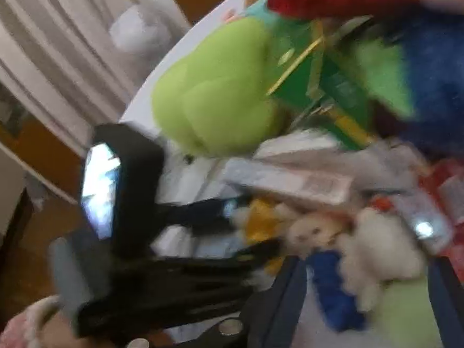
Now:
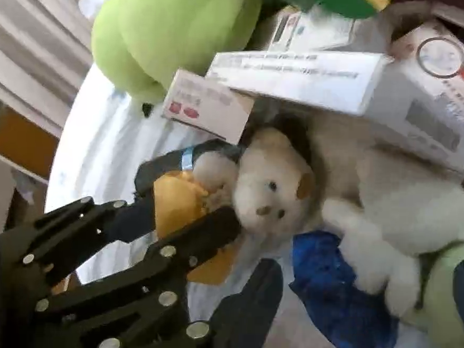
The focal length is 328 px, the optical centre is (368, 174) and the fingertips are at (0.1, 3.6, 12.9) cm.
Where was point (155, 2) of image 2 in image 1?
[215, 103]
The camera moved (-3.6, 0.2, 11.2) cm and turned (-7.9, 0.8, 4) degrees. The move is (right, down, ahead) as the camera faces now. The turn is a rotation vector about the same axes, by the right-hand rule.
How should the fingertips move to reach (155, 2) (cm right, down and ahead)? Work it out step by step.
In image 1: (215, 103)
Lens distortion: too large to triangulate
Estimated depth: about 14.6 cm
Right of the camera: about -12.9 cm
Down from the camera: about -10.4 cm
From the fingertips = (right, down, depth) - fingertips = (-12.9, -10.4, 14.6) - (0.1, 3.6, 12.9) = (-13.0, -14.0, 1.7) cm
Would the fingertips close on that exact spot? no
